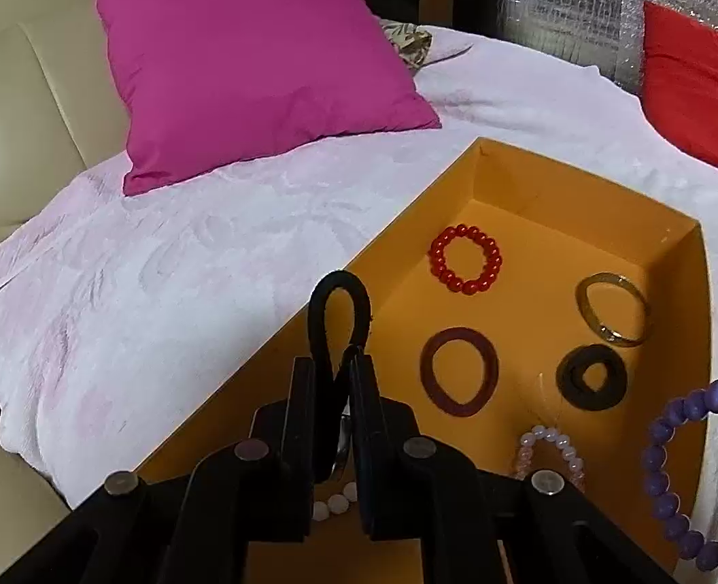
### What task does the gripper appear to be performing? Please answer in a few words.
Handling a black hair tie

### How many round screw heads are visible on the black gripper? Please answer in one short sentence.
Four round screw heads are visible on the gripper.

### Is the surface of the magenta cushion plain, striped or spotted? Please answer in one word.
Plain

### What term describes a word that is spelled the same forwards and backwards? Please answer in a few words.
A palindrome

### In three-dimensional space, how far apart are the orange box seen at 584,194 and the magenta cushion seen at 253,53, in metres?
0.352

### What's the camera's distance to the magenta cushion seen at 253,53, in metres?
0.382

### So how far away from us is the black scrunchie seen at 591,376 in this picture, in metres?
0.218

### Find out if the orange box seen at 584,194 is farther than 0.37 m from the camera
Answer yes or no.
no

